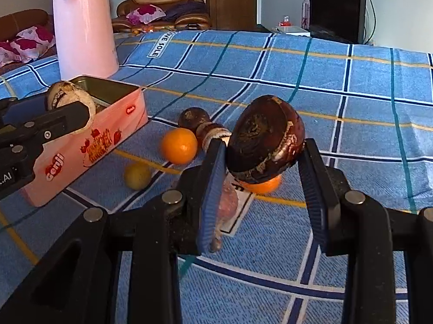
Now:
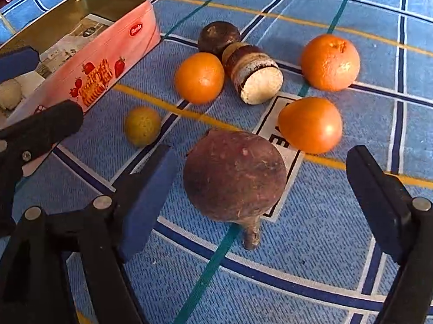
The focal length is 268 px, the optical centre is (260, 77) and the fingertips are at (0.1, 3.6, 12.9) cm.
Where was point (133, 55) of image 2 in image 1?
[128, 129]
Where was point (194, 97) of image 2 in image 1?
[175, 159]
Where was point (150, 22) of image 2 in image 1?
[141, 106]
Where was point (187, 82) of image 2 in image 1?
[170, 148]
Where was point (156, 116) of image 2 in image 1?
[147, 170]
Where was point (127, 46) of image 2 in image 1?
[123, 121]
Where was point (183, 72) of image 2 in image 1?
[166, 140]
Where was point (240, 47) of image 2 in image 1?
[208, 124]
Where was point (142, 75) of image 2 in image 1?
[135, 144]
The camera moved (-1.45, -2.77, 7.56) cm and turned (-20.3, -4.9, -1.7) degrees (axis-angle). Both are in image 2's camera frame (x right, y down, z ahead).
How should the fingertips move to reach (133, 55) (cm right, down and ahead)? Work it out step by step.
In image 1: (128, 129)
Lens distortion: too large to triangulate
Depth ≈ 23.0 cm
Right of the camera ≈ -11.9 cm
Down from the camera ≈ -2.0 cm
From the fingertips = (right, down, depth) − fingertips = (-11.9, -2.0, 23.0) − (0.1, 3.6, 12.9) = (-12.0, -5.6, 10.1) cm
Would closing now pinch that exact spot? no
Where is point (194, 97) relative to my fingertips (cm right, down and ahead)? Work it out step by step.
In image 1: (175, 159)
Lens distortion: too large to triangulate
Depth ≈ 18.5 cm
Right of the camera ≈ -4.7 cm
Down from the camera ≈ 1.5 cm
From the fingertips = (right, down, depth) − fingertips = (-4.7, 1.5, 18.5) − (0.1, 3.6, 12.9) = (-4.8, -2.1, 5.6) cm
Would closing now pinch that exact spot? no
